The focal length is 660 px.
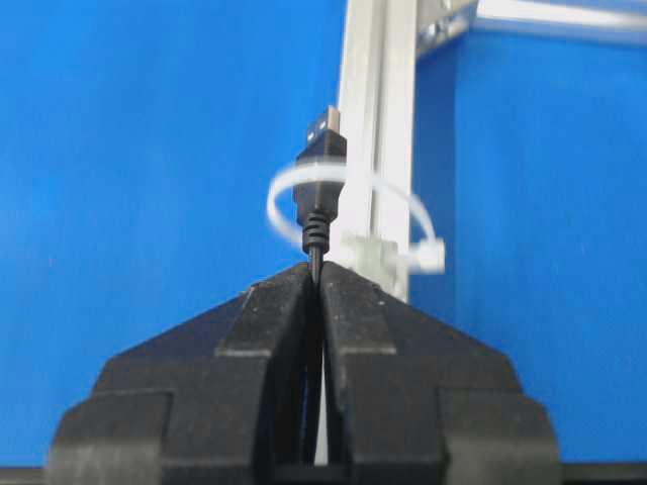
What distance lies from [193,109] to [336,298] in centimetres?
18.0

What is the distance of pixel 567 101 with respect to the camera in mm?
286

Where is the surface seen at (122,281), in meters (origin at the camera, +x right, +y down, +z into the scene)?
(-0.071, 0.011, 0.238)

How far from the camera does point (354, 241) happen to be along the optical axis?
0.212m

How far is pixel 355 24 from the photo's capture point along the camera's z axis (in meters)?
0.272

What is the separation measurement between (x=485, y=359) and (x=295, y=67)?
0.726 feet

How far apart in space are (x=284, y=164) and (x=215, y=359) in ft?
0.581

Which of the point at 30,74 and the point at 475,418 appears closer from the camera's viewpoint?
the point at 475,418

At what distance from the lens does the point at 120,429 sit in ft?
0.261

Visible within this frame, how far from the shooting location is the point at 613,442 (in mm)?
216

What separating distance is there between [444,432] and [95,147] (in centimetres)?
22.5

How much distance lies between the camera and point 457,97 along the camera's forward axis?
0.285 metres

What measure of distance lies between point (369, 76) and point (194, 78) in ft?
0.258

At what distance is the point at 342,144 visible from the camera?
15.2 cm

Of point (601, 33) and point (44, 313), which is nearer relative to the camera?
point (44, 313)

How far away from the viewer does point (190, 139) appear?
270 mm

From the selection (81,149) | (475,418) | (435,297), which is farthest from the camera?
(81,149)

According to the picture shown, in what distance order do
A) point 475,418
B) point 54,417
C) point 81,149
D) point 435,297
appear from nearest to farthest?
1. point 475,418
2. point 54,417
3. point 435,297
4. point 81,149

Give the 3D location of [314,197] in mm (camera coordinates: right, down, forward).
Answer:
(-1, -12, 145)

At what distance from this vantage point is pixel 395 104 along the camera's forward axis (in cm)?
25.6

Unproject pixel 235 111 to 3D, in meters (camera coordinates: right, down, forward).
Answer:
(-0.036, -0.059, 0.278)

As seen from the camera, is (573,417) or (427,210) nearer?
(573,417)

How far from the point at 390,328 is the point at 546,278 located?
0.157 meters
